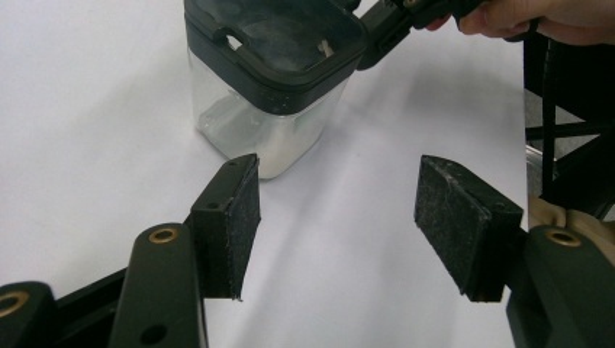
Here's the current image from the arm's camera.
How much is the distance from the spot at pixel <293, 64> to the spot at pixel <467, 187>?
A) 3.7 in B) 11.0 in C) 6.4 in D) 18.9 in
A

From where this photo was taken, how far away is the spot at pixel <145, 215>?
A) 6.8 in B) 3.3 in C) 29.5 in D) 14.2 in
A

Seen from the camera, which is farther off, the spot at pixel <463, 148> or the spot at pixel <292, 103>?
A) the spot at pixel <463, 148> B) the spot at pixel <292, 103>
A

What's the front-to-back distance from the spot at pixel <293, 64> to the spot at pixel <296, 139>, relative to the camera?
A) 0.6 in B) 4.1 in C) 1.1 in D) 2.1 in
C

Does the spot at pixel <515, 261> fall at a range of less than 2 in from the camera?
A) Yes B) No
B

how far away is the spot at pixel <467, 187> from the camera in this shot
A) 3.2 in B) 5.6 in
A

